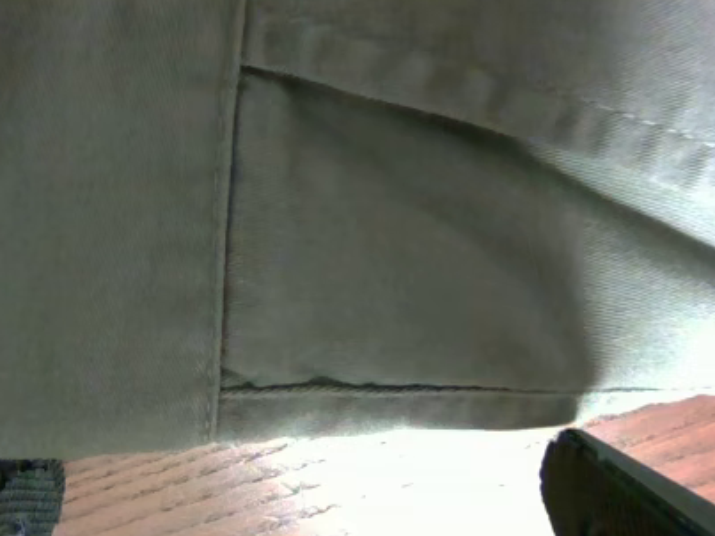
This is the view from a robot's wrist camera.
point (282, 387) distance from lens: 89 mm
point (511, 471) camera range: 119 mm
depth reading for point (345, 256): 86 mm
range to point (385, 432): 99 mm
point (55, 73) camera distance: 68 mm
